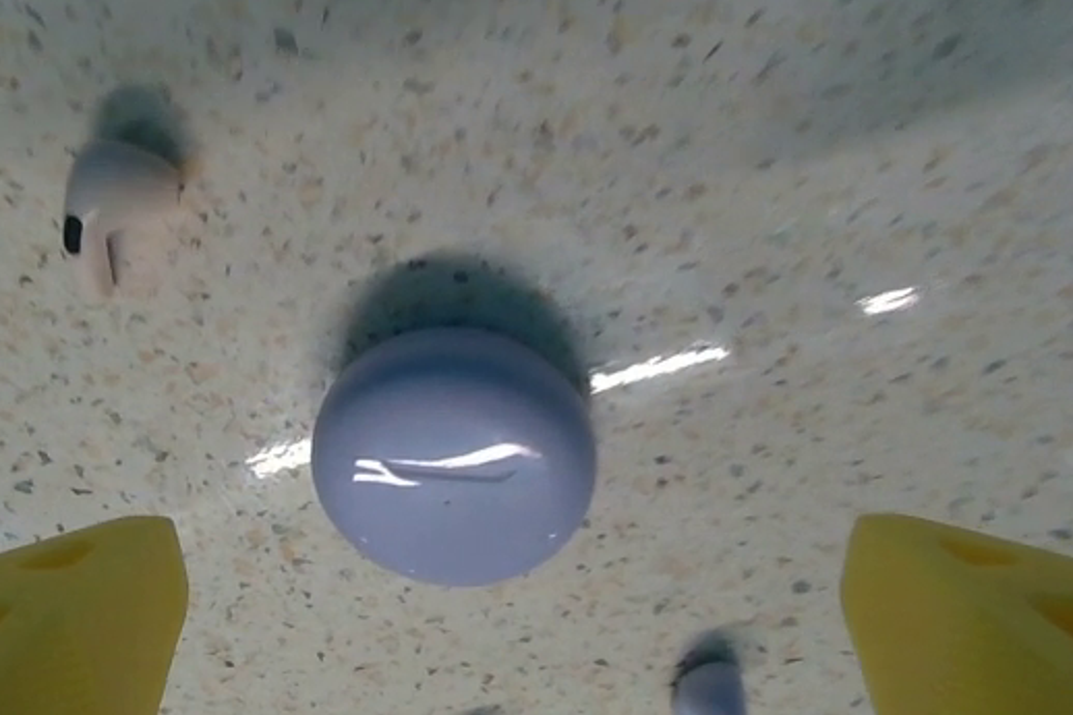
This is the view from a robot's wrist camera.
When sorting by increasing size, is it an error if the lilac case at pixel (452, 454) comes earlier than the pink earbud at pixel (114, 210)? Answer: Yes
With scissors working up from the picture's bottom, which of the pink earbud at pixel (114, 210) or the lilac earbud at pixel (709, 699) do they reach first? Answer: The lilac earbud
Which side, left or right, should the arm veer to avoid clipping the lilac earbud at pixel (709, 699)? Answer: Left
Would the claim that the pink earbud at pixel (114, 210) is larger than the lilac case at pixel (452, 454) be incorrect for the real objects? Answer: Yes
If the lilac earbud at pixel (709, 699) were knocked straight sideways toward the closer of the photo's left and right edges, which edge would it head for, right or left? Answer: Right
